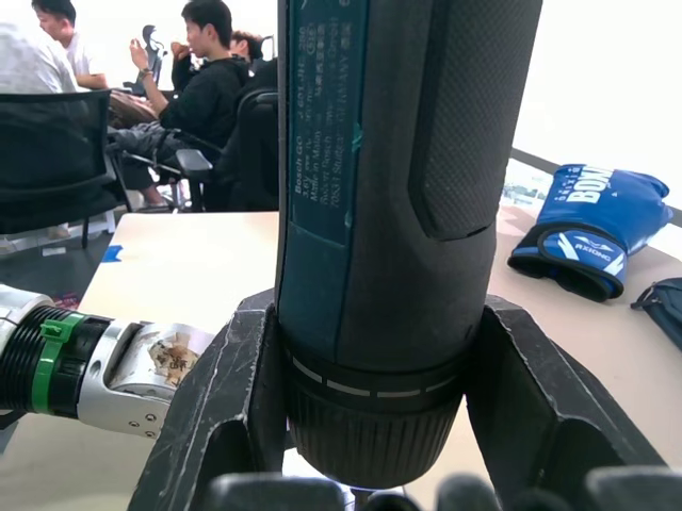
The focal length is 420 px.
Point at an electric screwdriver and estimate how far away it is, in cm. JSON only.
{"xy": [401, 91], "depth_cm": 5.4}
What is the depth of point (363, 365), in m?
0.07
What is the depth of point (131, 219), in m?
0.58
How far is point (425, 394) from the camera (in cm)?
7.2
